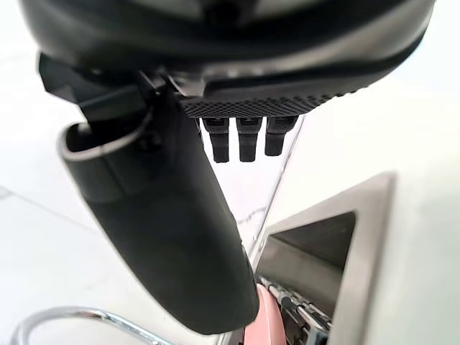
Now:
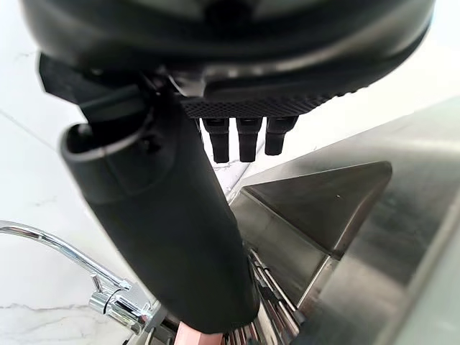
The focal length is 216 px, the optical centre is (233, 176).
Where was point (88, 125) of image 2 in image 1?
on the gripper
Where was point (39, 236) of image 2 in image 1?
[102, 317]
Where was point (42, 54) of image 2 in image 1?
on the gripper
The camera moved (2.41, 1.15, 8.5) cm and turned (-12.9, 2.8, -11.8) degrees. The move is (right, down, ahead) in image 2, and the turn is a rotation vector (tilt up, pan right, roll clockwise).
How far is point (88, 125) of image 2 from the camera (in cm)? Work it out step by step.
Same point in image 1: it moves with the camera, so can't triangulate
Estimated depth: about 4.8 cm
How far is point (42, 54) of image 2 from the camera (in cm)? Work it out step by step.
Same point in image 1: it moves with the camera, so can't triangulate
Estimated depth: about 4.4 cm
